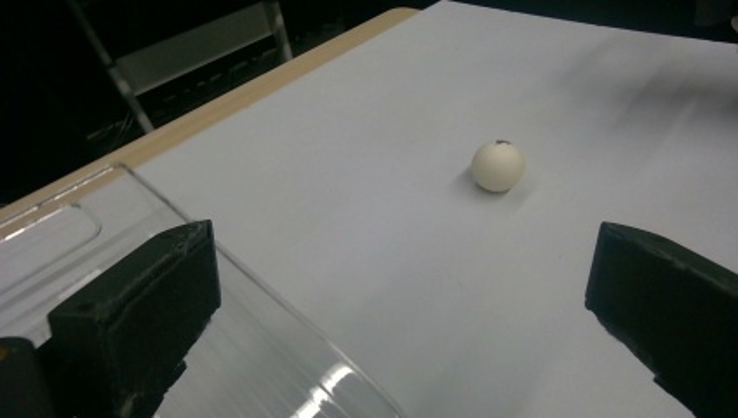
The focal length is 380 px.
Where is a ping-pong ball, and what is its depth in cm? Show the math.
Position in the image: (498, 162)
Edges: (472, 166), (523, 166)
Apparent size = 523 - 472 = 51 px
Real size ~ 3.7 cm
Depth = focal length * real size / apparent size = 380 * 3.7 / 51 = 27.6 cm
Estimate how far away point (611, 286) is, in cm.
7.9
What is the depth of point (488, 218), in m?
0.294
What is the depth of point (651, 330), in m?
0.071
